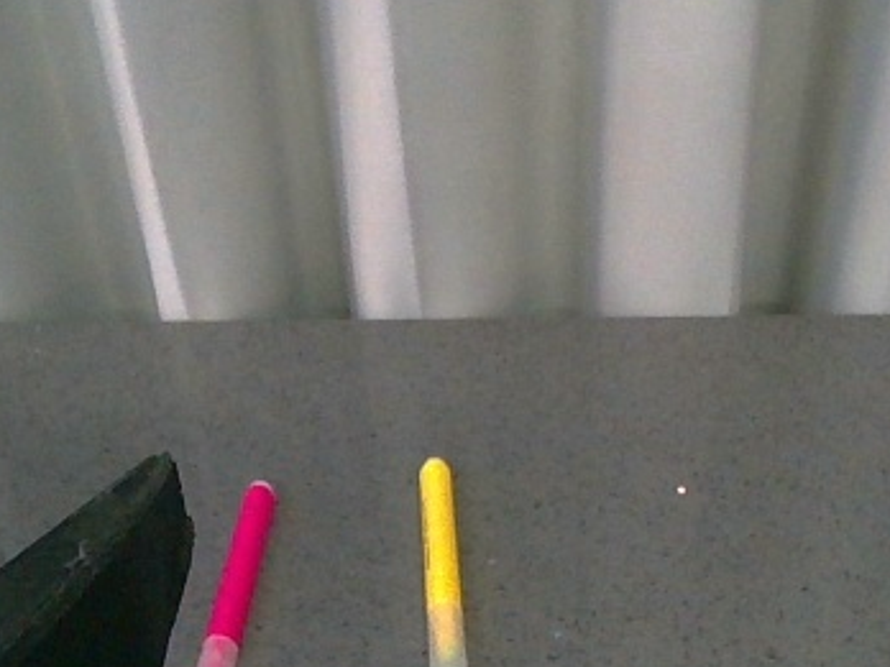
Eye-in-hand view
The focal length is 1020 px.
In the pointing direction, the distance still to close between the jaws and the yellow marker @ [443, 601] is 24 cm.
To be in line with the yellow marker @ [443, 601], the fingertips should slide 4 cm to the left.
Measured in the wrist cam image, the yellow marker @ [443, 601]'s vertical distance from the end effector's aim line is 28 cm down.
